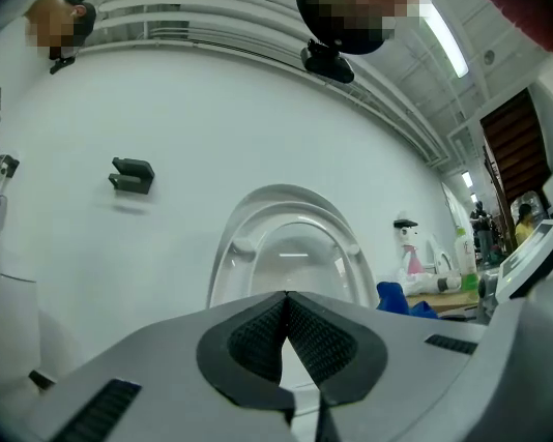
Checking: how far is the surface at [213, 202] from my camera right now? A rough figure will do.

66 cm

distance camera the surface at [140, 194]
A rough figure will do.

55 cm

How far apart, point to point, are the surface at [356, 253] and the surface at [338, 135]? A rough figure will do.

127 cm

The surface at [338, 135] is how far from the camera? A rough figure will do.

122 cm

